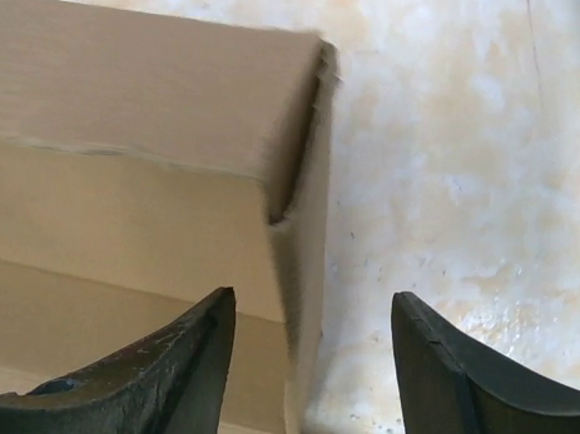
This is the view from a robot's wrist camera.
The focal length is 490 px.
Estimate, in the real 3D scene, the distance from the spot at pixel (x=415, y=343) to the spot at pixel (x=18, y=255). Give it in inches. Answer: ~10.3 in
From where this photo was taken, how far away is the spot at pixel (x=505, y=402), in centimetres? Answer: Its depth is about 6.3 cm.
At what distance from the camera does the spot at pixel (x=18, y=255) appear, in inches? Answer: 11.6 in from the camera.
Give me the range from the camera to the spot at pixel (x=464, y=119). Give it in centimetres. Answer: About 27.6 cm from the camera.
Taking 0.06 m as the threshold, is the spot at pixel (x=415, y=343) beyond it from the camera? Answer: yes
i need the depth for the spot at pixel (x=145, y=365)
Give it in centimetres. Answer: Roughly 8.6 cm.
